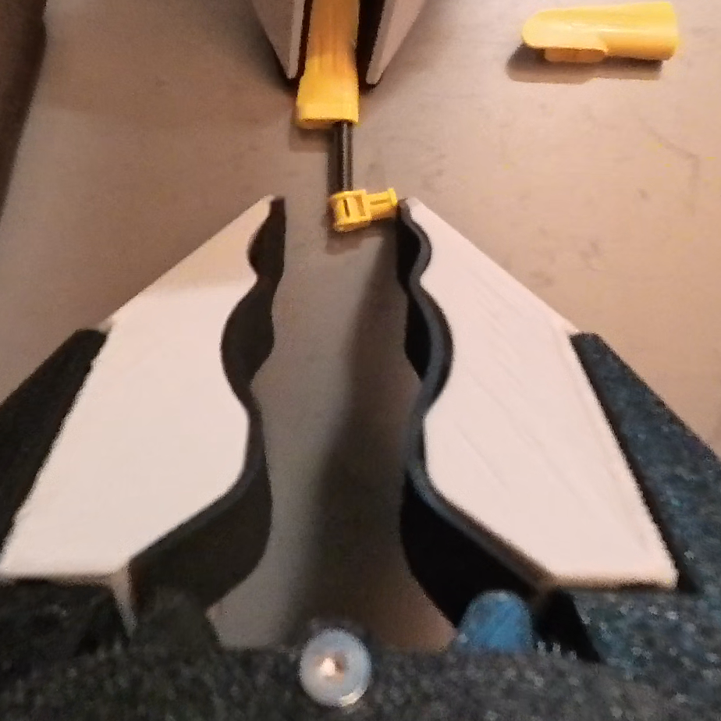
Checking: how far is pixel 337,267 from my camera right now? No need to be exact.

15 cm.

What depth does the camera see pixel 662,335 at? No need to be exact.

15 cm.

Identify whichever of pixel 315,438 and pixel 249,285 lies farther from the camera.

Pixel 315,438.

Say the depth of pixel 625,223. No need to be exact.

15 cm.

the camera and pixel 358,271 less than 30 cm apart?

Yes.

How far back from the lens is pixel 623,433? No need to be exact.

8 cm.

Checking: how far is pixel 337,267 from pixel 623,433? No need to be exact.

9 cm.

